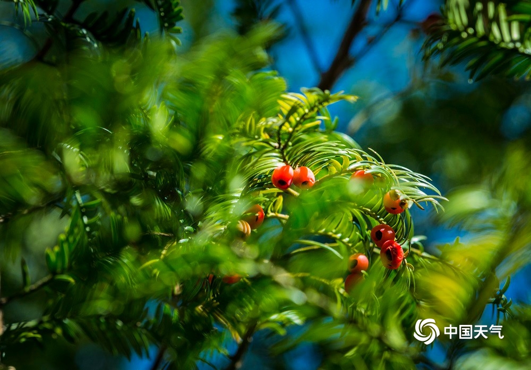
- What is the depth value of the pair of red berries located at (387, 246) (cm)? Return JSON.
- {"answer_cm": 31.7}
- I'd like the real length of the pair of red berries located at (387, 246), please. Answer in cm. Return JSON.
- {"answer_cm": 2.1}
